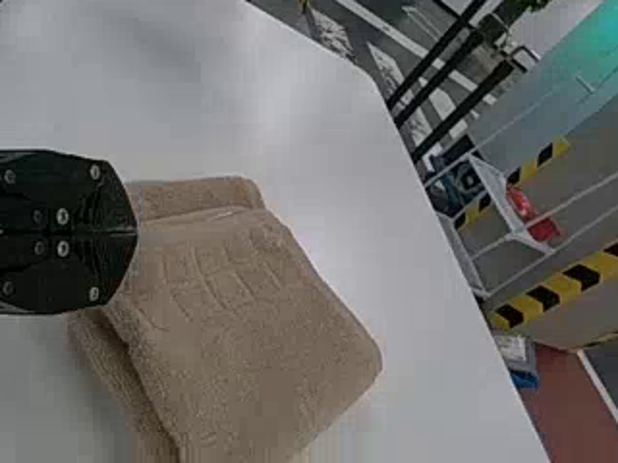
Query: Could you check if point column 501, row 222 is closer to the camera than 4 m? Write 1 for yes and 0 for no.
Result: 1
Query: What's the depth to point column 522, row 80 (metres)? Just the number.
Result: 2.55
Query: Can you measure point column 589, row 390 to point column 300, row 388 (metres)? Just the number.
Result: 2.81
